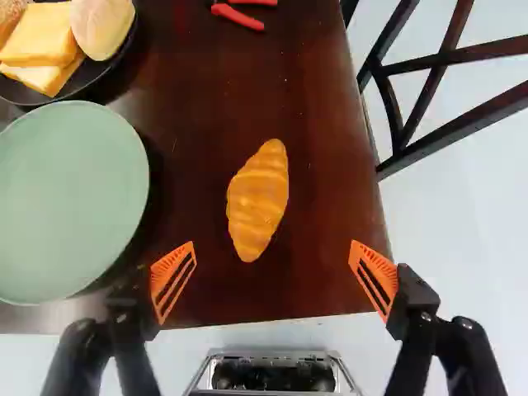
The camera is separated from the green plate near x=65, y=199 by 23.1 centimetres.
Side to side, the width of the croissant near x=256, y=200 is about 6.4 centimetres.
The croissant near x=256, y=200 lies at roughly 19.7 centimetres from the camera.
